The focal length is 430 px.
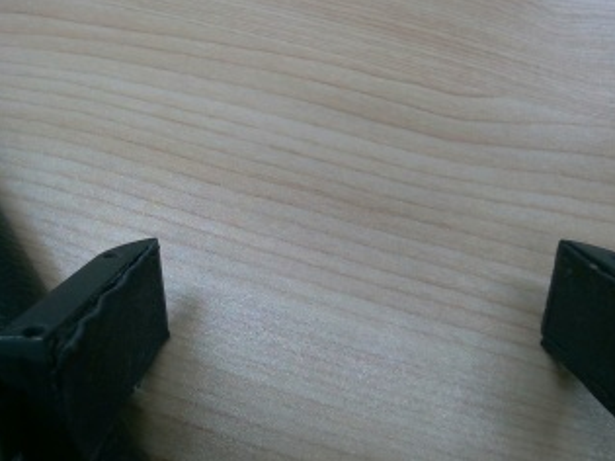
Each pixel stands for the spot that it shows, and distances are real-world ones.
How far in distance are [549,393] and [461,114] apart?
7.9 centimetres

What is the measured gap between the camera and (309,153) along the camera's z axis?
12.1 cm

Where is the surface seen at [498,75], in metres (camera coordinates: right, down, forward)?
(0.061, -0.050, 0.134)

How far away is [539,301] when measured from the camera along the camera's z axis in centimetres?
9.9

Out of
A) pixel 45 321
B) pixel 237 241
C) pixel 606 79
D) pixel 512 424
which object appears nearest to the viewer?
pixel 45 321

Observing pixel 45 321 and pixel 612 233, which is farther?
pixel 612 233

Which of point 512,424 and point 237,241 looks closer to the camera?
point 512,424

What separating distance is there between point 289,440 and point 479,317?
50mm

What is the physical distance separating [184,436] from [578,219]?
0.355 ft

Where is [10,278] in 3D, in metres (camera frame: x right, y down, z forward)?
(-0.059, 0.010, 0.086)

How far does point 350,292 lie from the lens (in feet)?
0.333

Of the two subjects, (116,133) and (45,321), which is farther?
(116,133)

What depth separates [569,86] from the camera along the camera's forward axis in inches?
5.15

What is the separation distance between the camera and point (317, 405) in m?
0.090

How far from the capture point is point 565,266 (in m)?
0.077

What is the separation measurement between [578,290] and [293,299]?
58 mm

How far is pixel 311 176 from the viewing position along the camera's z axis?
11.7cm

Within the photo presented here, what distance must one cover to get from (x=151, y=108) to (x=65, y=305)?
0.086 metres

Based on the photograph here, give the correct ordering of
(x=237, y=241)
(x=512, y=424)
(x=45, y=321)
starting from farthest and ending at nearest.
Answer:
(x=237, y=241), (x=512, y=424), (x=45, y=321)

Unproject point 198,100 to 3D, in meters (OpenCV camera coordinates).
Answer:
(-0.034, -0.040, 0.132)

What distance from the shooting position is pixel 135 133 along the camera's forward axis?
0.126 m

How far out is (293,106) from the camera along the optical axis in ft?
0.425
